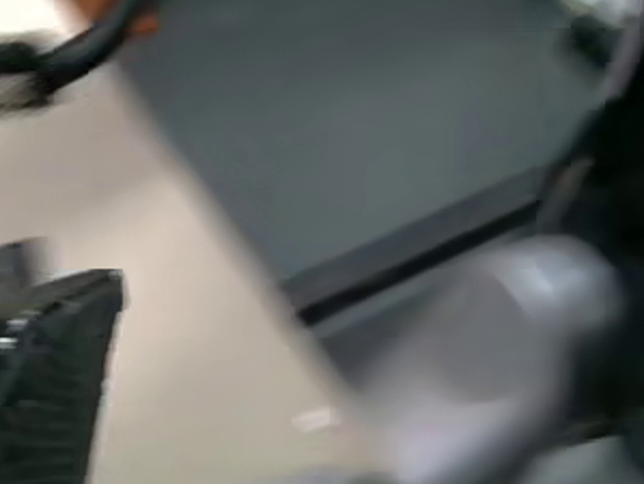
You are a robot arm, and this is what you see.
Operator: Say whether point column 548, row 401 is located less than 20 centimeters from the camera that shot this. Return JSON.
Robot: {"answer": false}
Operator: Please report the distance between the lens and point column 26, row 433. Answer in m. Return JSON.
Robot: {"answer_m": 0.071}
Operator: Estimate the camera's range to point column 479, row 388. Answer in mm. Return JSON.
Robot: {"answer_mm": 371}
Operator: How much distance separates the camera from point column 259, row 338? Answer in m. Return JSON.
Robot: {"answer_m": 0.222}
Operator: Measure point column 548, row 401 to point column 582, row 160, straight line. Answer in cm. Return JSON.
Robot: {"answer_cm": 13.8}
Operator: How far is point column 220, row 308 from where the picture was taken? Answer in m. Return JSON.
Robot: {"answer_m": 0.229}
